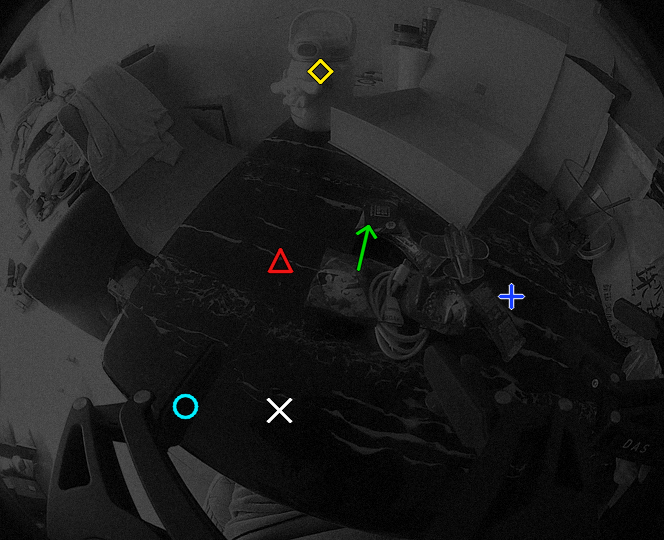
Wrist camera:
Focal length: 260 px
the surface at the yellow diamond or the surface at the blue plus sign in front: the surface at the blue plus sign
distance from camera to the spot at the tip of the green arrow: 23 centimetres
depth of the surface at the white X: 16 centimetres
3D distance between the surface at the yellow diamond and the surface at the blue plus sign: 34 centimetres
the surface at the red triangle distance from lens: 23 centimetres
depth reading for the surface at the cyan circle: 7 centimetres
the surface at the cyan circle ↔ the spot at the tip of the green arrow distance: 20 centimetres
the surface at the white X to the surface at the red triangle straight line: 13 centimetres
